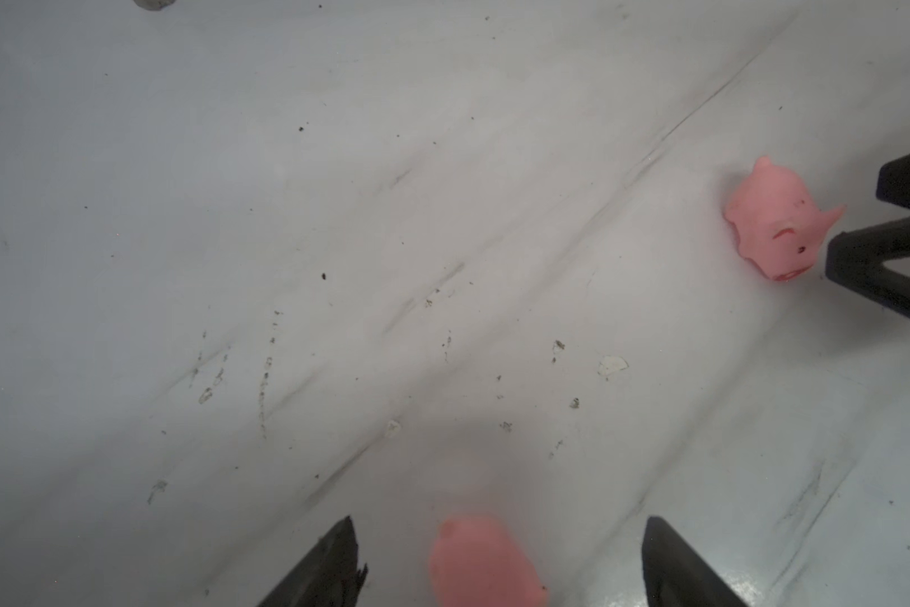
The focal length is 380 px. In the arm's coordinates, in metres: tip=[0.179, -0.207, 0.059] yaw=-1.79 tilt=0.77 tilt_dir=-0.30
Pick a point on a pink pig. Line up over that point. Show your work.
Pink pig: at (773, 213)
Spot straight below the gripper: (492, 510)
Error right in the image ≈ 0.115 m
Error up in the image ≈ 0.108 m
Image right, in the arm's axes = (cos(yaw), sin(yaw)) = (cos(-1.79), sin(-1.79)) = (-0.217, -0.976)
Image up, in the arm's axes = (-sin(yaw), cos(yaw)) = (0.976, -0.217)
Move = error right × image right + error up × image up = 0.115 × (-0.217, -0.976) + 0.108 × (0.976, -0.217) = (0.080, -0.136) m
Goal = tip + move = (0.179, -0.207) + (0.080, -0.136) = (0.259, -0.343) m
Distance to move = √(0.080² + (-0.136)²) = 0.158 m
Lined up to begin with (within 0.02 m)? 0.158 ≥ 0.02, so no
